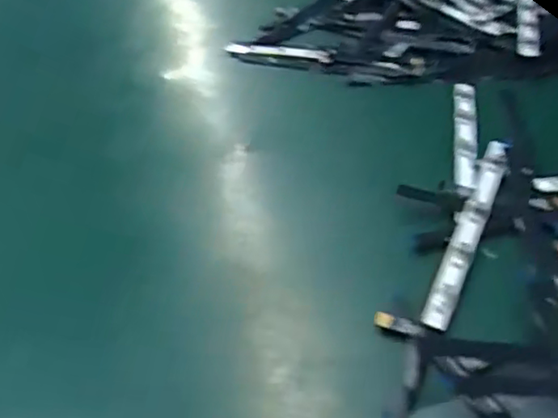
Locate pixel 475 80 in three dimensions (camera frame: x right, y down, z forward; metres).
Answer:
(0.057, -0.037, 0.187)

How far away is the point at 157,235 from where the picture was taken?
1.584 ft

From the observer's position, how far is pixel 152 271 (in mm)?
498

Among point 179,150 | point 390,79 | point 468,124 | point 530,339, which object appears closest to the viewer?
point 530,339

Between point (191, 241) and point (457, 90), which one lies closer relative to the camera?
point (457, 90)

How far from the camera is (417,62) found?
0.20 m

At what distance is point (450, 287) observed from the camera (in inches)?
5.16

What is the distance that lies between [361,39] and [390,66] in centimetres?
2.0

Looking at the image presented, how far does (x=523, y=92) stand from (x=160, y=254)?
1.159 feet

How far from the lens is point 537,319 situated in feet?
0.39

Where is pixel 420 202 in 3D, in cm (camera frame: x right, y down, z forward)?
(3.3, -0.2, 15.0)

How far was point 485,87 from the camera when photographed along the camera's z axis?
0.18m

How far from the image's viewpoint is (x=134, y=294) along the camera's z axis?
0.52 m

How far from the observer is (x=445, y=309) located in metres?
0.13

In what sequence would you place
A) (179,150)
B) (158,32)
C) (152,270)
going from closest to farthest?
1. (158,32)
2. (179,150)
3. (152,270)

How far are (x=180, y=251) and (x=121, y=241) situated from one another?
0.161ft

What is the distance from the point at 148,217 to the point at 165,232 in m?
0.02

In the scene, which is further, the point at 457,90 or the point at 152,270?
the point at 152,270

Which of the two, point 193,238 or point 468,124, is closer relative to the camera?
point 468,124

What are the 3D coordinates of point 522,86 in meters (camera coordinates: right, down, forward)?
(0.070, -0.035, 0.185)

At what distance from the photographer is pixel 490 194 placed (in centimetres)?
14.9

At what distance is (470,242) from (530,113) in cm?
5.6
